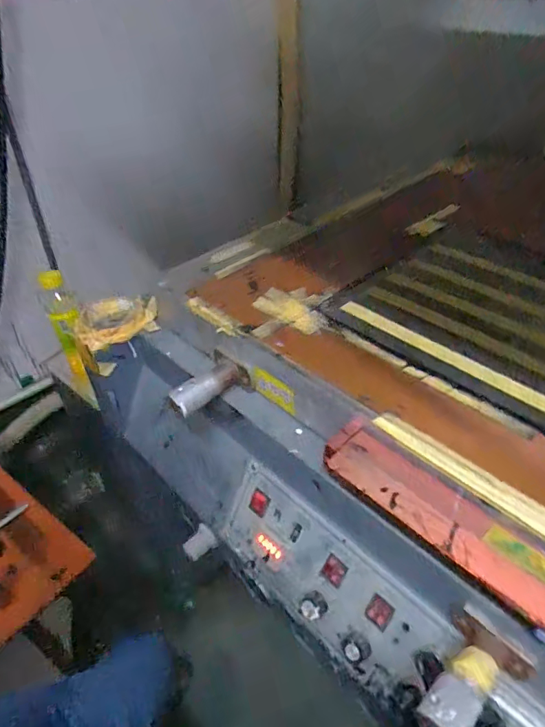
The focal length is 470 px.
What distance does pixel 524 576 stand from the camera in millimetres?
340

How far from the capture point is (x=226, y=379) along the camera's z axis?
559mm

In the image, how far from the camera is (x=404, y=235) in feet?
2.44

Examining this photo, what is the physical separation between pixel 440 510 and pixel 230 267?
42.9 centimetres

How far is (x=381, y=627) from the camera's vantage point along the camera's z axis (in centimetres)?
47.6

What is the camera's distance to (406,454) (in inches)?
16.57

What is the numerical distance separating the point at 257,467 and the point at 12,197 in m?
0.90

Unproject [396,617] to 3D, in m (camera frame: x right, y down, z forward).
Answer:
(0.123, 0.252, 0.471)

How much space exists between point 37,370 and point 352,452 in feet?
4.47

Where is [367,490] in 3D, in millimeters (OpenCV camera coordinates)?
(80, 107, 399)

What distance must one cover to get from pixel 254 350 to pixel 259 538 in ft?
0.75

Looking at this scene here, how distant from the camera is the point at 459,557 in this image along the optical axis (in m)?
0.36

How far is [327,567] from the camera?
0.51 metres

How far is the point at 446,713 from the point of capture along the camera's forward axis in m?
0.34

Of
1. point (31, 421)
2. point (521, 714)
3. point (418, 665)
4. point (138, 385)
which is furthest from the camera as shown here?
point (31, 421)

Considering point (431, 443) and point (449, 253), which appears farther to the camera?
point (449, 253)

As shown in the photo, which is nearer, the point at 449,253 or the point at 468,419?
the point at 468,419

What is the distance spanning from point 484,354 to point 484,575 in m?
0.25

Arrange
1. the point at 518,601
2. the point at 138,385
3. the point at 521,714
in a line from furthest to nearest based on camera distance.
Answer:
the point at 138,385 > the point at 521,714 > the point at 518,601

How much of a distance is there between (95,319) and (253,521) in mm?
367

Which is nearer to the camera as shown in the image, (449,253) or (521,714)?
(521,714)

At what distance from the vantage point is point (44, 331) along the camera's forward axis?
1468 millimetres

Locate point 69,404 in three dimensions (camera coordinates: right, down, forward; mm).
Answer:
(-619, 125, 1450)
